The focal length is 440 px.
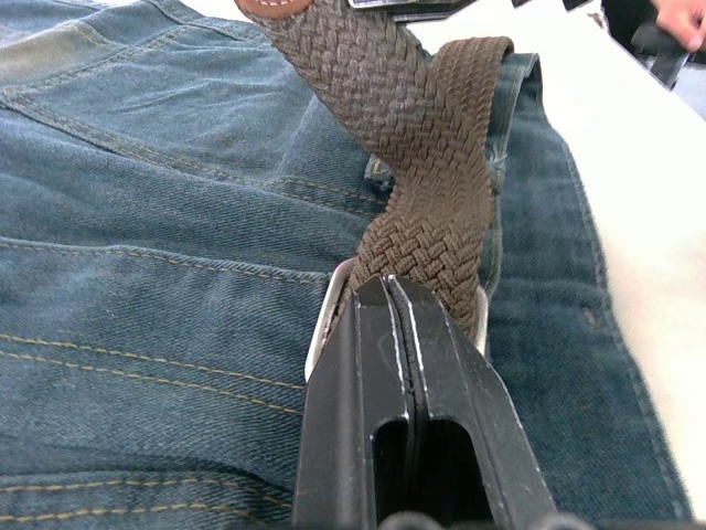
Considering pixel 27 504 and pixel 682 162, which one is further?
pixel 682 162

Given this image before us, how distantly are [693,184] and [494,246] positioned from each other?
126 mm

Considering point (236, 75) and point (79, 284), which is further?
point (236, 75)

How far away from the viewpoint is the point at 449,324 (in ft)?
0.241

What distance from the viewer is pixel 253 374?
10.9 cm

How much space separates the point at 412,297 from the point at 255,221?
79mm

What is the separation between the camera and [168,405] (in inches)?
4.03

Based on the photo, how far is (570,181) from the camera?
17.1 cm

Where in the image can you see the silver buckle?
[321, 330]

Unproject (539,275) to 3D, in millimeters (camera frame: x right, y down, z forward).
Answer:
(61, 4, 137)

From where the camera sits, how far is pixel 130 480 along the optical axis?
92 mm

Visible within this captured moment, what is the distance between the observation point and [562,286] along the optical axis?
0.134m

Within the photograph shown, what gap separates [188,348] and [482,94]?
139 millimetres

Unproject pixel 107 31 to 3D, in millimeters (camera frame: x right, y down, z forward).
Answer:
(-162, -154, 285)

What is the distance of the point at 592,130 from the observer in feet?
0.731

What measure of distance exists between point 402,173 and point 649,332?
0.305 feet

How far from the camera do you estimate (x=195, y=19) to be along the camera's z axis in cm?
32.1
